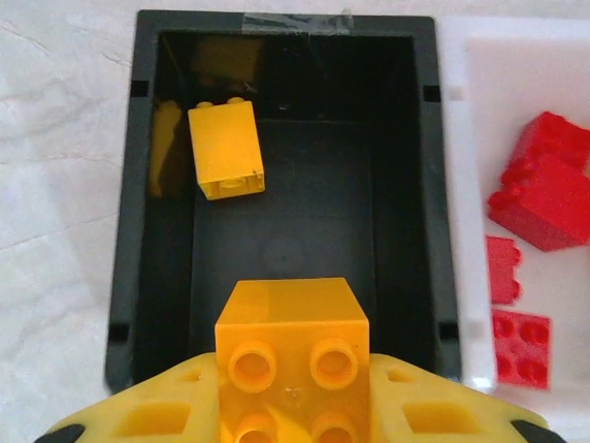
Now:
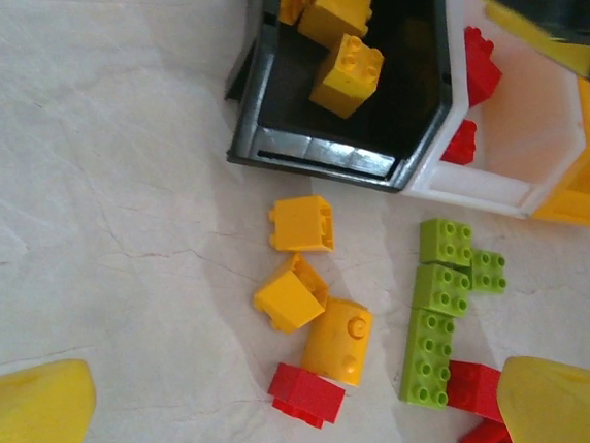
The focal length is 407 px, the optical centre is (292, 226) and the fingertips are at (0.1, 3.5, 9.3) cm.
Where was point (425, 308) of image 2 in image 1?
out of view
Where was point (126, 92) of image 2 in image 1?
[54, 349]
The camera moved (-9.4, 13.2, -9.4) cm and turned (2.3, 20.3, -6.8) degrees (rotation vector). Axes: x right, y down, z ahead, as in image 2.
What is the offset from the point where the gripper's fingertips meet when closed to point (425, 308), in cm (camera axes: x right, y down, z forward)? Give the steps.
In image 1: out of view, so can't triangulate
Depth ≈ 28.0 cm
Right of the camera = (x - centre x) * depth / focal length = (425 - 292) * 28.0 / 407 = 9.1 cm
Down from the camera = (y - centre y) * depth / focal length = (308 - 226) * 28.0 / 407 = 5.6 cm
From the fingertips = (right, down, depth) - fingertips = (9.1, 5.6, 28.0) - (0.1, 3.5, 9.3) = (9.0, 2.1, 18.7) cm
Between the fingers? no
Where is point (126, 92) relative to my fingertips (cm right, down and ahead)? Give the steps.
In image 1: (54, 349)
Lens distortion: small
With the camera's turn undone = (54, 349) rotated by (-2.3, -20.3, 6.8) degrees = (-233, 366)
Parallax in x = -233 - 126 = -359 px
Pixels from centre = -233 - 292 = -525 px
Depth = (focal length * move right - pixels from centre * move ahead) / parallax = (407 * (-9.4) - (-525) * (-9.4)) / (-359) = (-3825.8 - 4935) / (-359) = -8760.8 / (-359) = 24.4 cm
Right of the camera = (x - centre x) * depth / focal length = (126 - 292) * 24.4 / 407 = -10.0 cm
Down from the camera = (y - centre y) * depth / focal length = (92 - 226) * 24.4 / 407 = -8.0 cm
From the fingertips = (right, down, depth) - fingertips = (-10.0, -8.0, 24.4) - (0.1, 3.5, 9.3) = (-10.1, -11.5, 15.1) cm
Between the fingers? no
